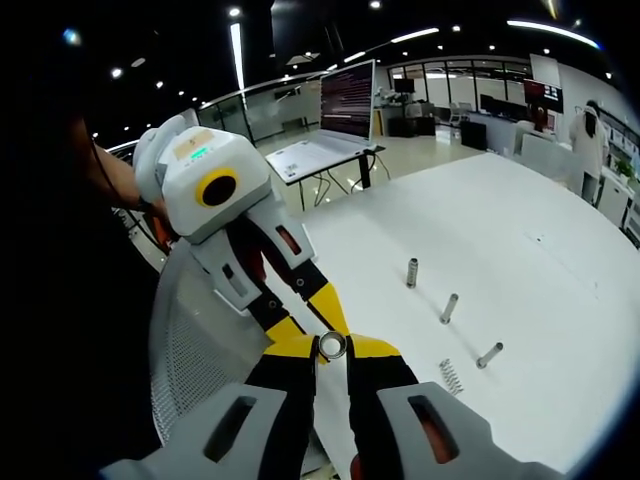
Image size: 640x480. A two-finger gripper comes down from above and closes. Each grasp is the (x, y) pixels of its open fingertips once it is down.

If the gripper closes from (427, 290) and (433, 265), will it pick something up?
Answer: No

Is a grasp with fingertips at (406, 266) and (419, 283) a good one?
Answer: Yes

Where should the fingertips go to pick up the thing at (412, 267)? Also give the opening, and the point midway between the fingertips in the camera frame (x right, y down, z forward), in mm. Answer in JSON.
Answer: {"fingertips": [[401, 273], [423, 275]], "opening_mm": 36, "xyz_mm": [134, 48, 317]}

